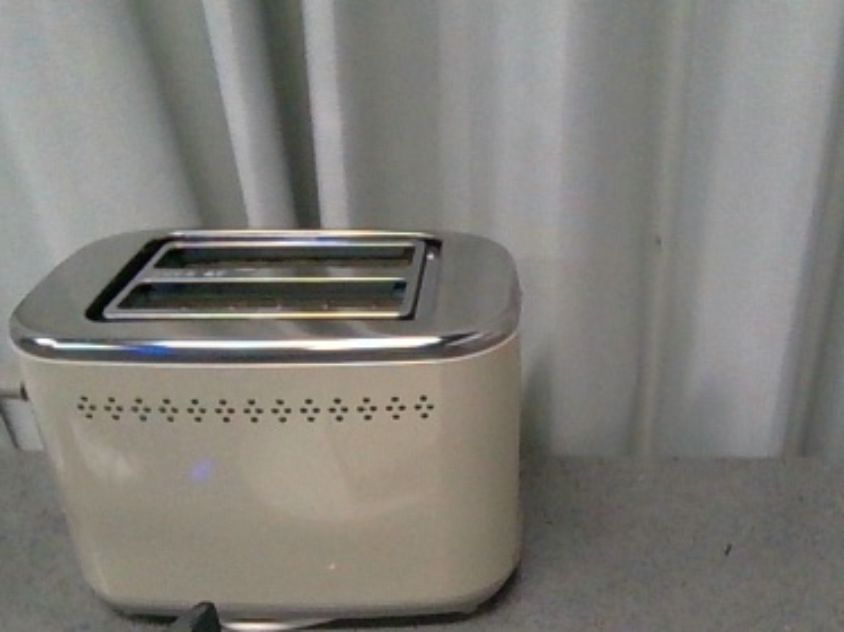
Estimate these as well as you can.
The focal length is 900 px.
Question: To spot the toaster near the end of an edge-to-edge sweep of the photo, should the sweep begin at the right or left edge?
Options: left | right
Answer: right

Question: For someone behind the camera facing the same way, is the toaster on their left-hand side?
Options: no | yes
Answer: yes

